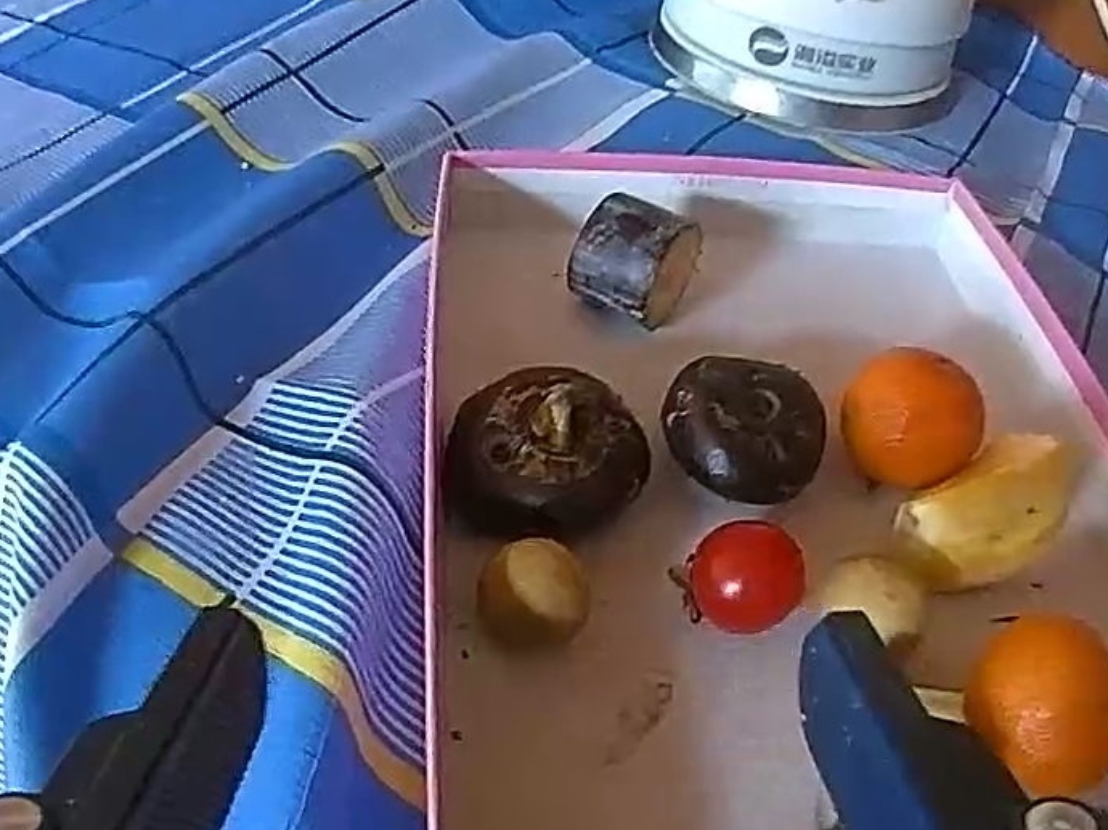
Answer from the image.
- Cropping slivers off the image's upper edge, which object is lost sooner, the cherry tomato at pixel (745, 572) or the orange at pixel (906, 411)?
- the orange
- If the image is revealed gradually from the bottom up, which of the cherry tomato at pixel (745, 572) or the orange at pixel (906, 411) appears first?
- the cherry tomato
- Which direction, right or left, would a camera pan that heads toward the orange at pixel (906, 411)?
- right
